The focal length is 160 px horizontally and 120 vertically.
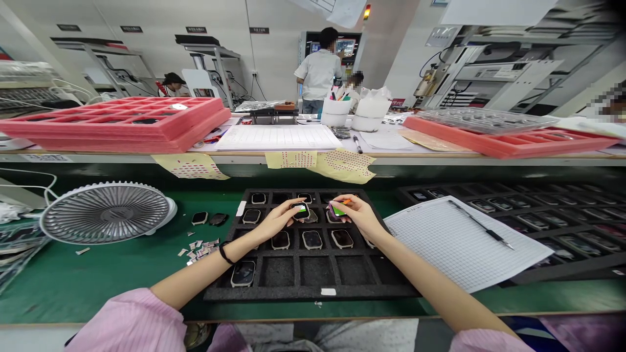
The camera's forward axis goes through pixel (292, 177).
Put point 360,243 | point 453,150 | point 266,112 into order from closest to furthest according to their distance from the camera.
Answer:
point 360,243 → point 453,150 → point 266,112

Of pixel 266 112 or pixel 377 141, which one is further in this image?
pixel 266 112

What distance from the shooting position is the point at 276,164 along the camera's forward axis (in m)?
0.39

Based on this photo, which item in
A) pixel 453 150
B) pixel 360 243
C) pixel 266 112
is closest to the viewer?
pixel 360 243

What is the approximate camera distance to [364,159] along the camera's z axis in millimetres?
386

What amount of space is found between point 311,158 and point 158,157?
1.197 ft

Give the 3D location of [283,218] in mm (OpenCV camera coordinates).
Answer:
(-18, 106, 303)

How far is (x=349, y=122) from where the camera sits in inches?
22.53

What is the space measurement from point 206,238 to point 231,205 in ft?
0.45

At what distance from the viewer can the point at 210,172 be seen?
0.42 meters

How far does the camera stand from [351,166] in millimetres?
405

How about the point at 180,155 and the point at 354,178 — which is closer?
the point at 180,155

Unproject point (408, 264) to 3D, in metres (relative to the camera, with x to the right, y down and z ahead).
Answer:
(0.194, 0.194, 0.262)

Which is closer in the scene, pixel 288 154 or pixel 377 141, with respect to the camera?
pixel 288 154

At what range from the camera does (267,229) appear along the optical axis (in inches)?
11.36

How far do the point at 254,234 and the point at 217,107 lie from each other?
53.4cm

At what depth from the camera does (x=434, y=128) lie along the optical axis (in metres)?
0.47

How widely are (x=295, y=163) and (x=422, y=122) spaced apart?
18.51 inches

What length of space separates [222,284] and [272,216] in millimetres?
166

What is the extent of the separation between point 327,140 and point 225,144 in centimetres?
25.7

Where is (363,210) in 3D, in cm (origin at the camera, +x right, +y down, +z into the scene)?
(14.0, 8.8, 31.1)

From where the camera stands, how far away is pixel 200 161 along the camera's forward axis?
1.256ft

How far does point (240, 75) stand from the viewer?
8.259 ft
